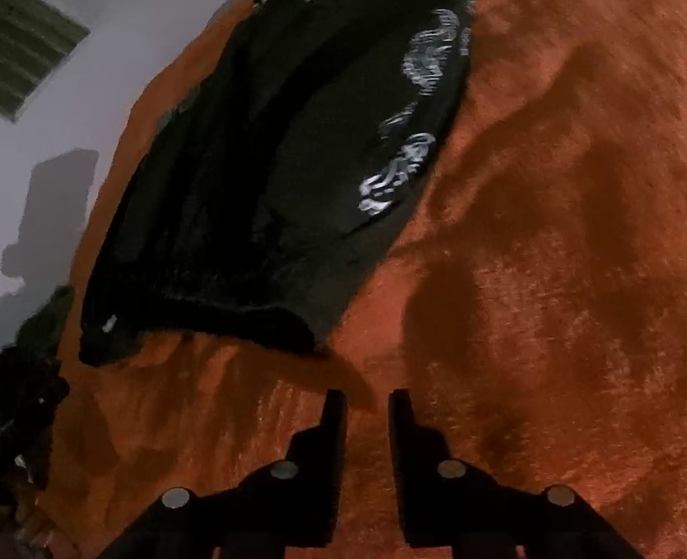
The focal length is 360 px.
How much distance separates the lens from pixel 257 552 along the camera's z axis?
0.192 feet

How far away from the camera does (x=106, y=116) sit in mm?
897

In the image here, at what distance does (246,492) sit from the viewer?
0.080 metres

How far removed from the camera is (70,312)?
0.566 meters

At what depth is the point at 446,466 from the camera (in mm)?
85

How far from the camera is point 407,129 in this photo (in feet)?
0.566

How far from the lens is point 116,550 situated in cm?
5.2

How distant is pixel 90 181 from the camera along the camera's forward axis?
0.870 metres
